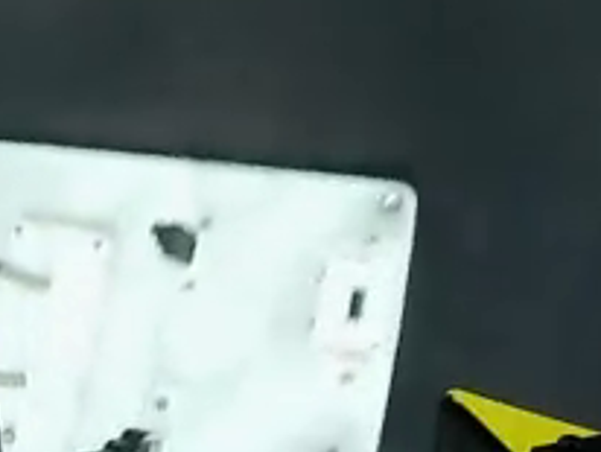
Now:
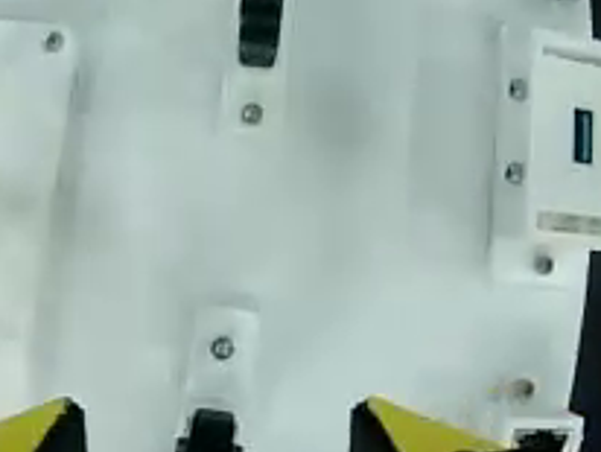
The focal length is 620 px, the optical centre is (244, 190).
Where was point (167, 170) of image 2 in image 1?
[151, 313]
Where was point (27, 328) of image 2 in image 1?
[75, 385]
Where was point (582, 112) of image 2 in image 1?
[358, 290]
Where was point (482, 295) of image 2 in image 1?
[317, 393]
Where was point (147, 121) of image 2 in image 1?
[143, 287]
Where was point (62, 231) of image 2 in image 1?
[98, 340]
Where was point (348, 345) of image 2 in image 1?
[231, 412]
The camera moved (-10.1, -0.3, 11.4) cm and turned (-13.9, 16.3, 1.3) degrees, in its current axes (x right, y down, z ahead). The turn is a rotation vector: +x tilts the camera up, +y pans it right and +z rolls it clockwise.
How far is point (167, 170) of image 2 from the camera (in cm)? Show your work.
In image 1: (151, 313)
Lens distortion: small
Corrected for the turn = (151, 313) rotated by (13.9, -16.3, -1.3) degrees = (-38, 168)
Parallax in x = -38 - 167 = -205 px
Pixels from centre = -38 - 244 = -282 px
Depth = (focal length * move right - pixels from centre * move ahead) / parallax = (620 * (-10.1) - (-282) * 11.4) / (-205) = (-6262 - (-3214.8)) / (-205) = -3047.2 / (-205) = 14.9 cm
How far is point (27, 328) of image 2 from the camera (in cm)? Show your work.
In image 1: (75, 385)
Lens distortion: too large to triangulate
Depth by eye: about 13.8 cm
